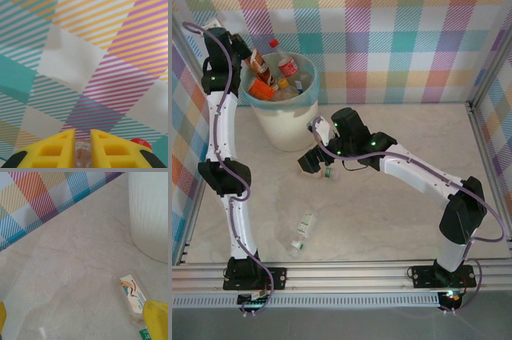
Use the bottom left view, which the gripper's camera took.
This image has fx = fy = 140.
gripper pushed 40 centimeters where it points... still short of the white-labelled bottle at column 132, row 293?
No
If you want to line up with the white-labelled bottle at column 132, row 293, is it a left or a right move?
I'm going with right.
